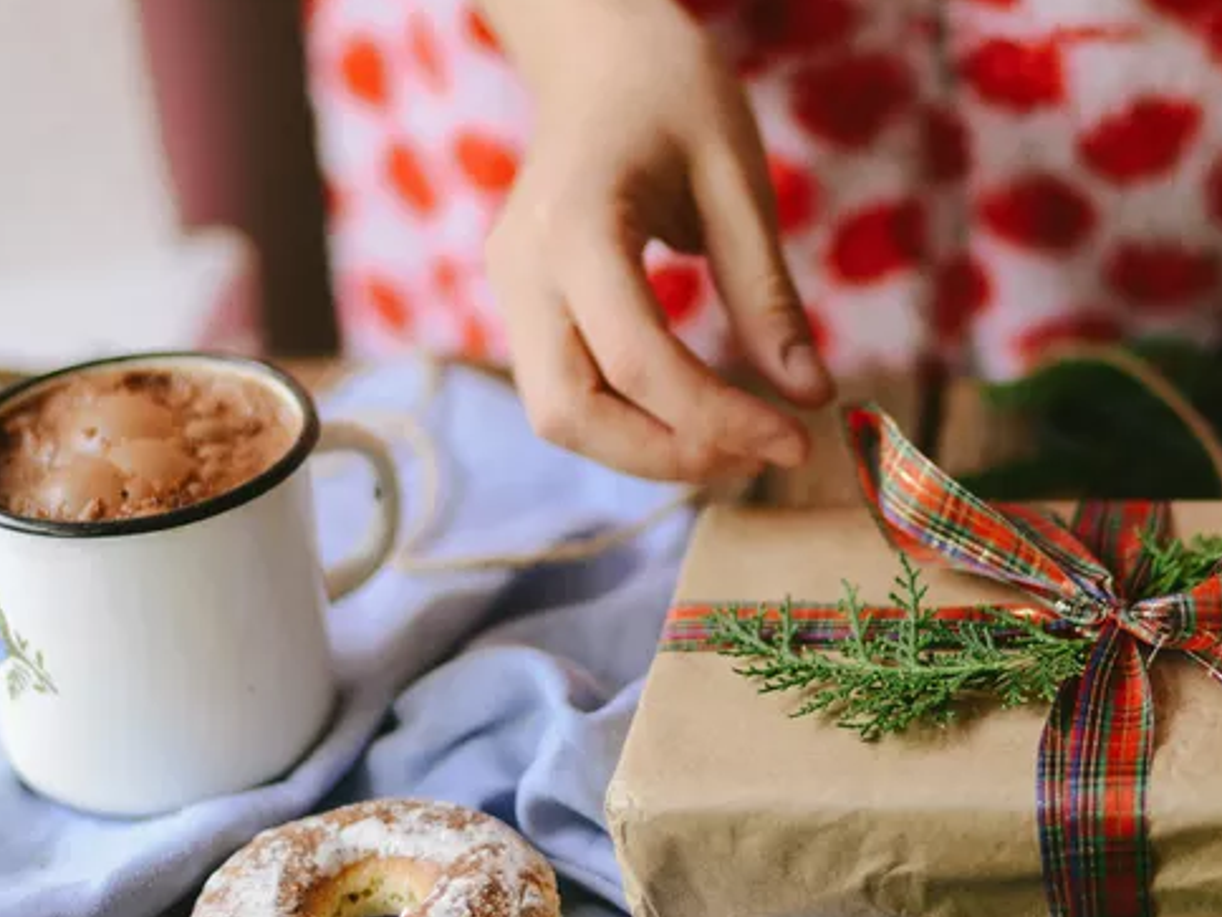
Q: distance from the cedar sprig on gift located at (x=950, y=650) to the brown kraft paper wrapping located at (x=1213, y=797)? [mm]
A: 76 mm.
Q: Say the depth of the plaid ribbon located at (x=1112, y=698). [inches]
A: 25.0 in.
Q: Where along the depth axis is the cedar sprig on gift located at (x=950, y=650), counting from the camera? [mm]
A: 654 mm.
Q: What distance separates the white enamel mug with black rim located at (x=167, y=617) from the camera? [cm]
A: 66.1 cm.
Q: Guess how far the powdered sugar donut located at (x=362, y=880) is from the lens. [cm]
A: 66.5 cm.
